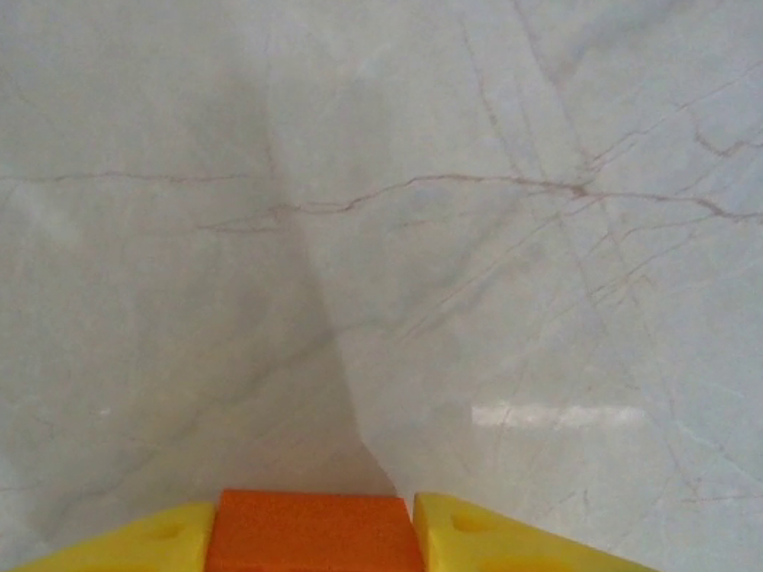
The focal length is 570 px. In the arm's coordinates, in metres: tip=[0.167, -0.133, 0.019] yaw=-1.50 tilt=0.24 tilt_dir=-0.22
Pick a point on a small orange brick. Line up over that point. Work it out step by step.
Small orange brick: at (314, 542)
Spot straight below the gripper: (313, 529)
Offset right in the image ≈ 0.000 m
Offset up in the image ≈ 0.003 m
Image right, in the arm's axes = (cos(yaw), sin(yaw)) = (cos(-1.50), sin(-1.50)) = (0.071, -0.997)
Image up, in the arm's axes = (-sin(yaw), cos(yaw)) = (0.997, 0.071)
Move = offset right × image right + offset up × image up = 0.000 × (0.071, -0.997) + 0.003 × (0.997, 0.071) = (0.003, 0.000) m
New position = tip + move = (0.167, -0.133) + (0.003, 0.000) = (0.170, -0.133) m
Length of the move = √(0.003² + 0.000²) = 0.003 m
Already lined up (within 0.02 m)? 0.003 < 0.02, so yes
